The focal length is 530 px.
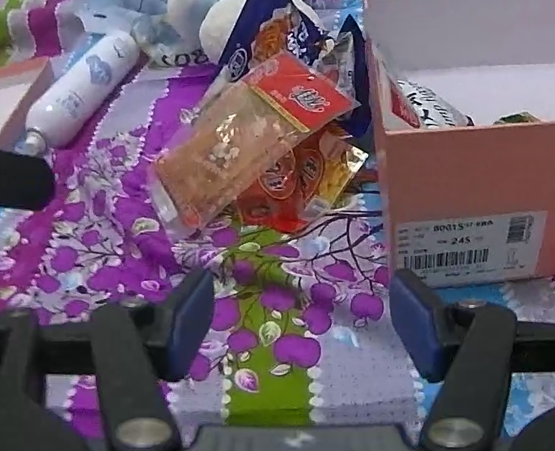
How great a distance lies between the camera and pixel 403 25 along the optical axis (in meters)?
0.549

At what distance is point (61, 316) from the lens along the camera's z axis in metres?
0.354

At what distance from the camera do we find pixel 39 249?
0.408 metres

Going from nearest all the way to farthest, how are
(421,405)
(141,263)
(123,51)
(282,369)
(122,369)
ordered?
1. (122,369)
2. (421,405)
3. (282,369)
4. (141,263)
5. (123,51)

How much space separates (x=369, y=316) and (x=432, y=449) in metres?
0.254

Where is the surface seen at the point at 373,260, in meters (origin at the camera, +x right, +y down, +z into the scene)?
(0.066, 0.025, 0.363)

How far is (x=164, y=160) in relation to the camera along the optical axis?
0.452 m

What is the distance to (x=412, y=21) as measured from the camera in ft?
1.788

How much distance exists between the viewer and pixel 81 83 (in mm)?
565

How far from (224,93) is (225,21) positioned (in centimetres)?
10.4

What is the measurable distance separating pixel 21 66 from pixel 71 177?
1.062 feet

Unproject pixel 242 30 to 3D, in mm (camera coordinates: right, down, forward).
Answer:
(-36, -194, 506)

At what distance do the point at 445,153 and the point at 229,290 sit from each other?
0.171 metres

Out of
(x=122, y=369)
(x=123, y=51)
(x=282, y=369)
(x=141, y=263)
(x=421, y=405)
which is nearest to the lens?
(x=122, y=369)

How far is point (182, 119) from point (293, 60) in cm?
15.1

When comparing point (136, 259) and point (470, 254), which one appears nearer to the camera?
point (470, 254)

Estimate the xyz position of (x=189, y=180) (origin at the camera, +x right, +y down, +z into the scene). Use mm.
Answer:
(-71, -36, 422)

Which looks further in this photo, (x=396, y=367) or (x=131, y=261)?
(x=131, y=261)

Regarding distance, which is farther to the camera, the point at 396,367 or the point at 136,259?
the point at 136,259

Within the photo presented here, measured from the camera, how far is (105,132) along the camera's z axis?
0.550 meters

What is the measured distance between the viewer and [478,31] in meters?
0.544

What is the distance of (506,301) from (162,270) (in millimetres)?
241

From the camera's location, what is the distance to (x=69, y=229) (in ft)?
1.417
